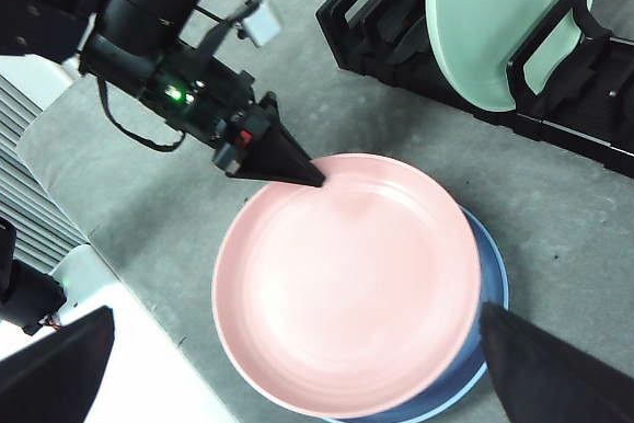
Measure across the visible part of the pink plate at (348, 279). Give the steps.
True span: about 19.5 cm
Edge pixels: (316, 416), (402, 162)
Apparent span = sqrt((402 - 316)^2 + (416 - 162)^2) = 268 px
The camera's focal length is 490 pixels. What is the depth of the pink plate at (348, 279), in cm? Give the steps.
Depth = focal length * true span / apparent span = 490 * 19.5 / 268 = 35.7 cm
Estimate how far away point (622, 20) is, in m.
0.457
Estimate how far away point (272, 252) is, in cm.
41.7
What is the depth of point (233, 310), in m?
0.392
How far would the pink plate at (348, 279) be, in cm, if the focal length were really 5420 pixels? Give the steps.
Depth = focal length * true span / apparent span = 5420 * 19.5 / 268 = 394.4 cm
